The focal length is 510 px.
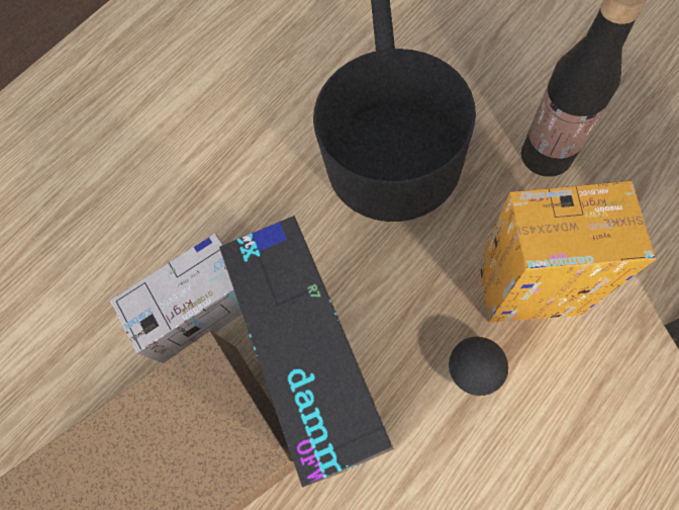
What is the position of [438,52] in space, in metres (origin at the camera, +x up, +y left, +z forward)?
(0.269, -0.132, 0.674)

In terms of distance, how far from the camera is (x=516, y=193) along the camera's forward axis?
406 mm

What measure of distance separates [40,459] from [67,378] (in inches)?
4.95

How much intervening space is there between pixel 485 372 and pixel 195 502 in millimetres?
276

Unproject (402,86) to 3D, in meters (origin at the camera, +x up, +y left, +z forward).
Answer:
(0.203, -0.077, 0.613)

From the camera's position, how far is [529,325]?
1.749 feet

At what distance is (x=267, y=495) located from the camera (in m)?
0.501

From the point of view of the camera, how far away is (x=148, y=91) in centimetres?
70.1

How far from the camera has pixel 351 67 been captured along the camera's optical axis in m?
0.569

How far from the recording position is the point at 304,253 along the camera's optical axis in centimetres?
35.3

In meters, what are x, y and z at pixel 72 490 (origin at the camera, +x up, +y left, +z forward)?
(-0.202, 0.230, 0.442)

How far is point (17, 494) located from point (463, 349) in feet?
1.365

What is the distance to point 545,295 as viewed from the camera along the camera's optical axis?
453mm

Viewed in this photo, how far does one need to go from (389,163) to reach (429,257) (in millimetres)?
129

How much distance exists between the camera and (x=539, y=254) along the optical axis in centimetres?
38.6

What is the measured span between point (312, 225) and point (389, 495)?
0.300 meters

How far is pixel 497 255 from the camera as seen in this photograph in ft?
1.543
